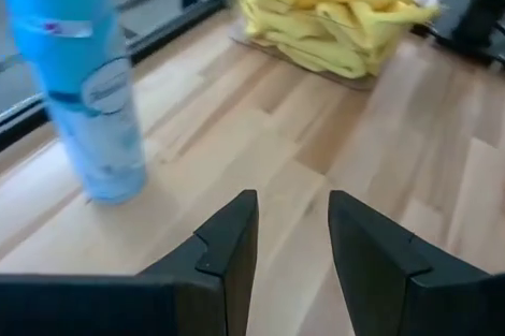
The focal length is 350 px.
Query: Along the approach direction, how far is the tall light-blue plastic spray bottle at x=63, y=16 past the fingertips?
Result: 9.7 centimetres ahead.
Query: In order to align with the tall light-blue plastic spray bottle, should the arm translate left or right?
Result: For the tall light-blue plastic spray bottle, it's left.
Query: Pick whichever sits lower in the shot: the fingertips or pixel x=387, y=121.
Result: In the shot, the fingertips appear lower than pixel x=387, y=121.
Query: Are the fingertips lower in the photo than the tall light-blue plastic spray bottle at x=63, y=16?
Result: Yes.
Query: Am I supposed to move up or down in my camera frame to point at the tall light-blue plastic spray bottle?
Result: Move up in the image.
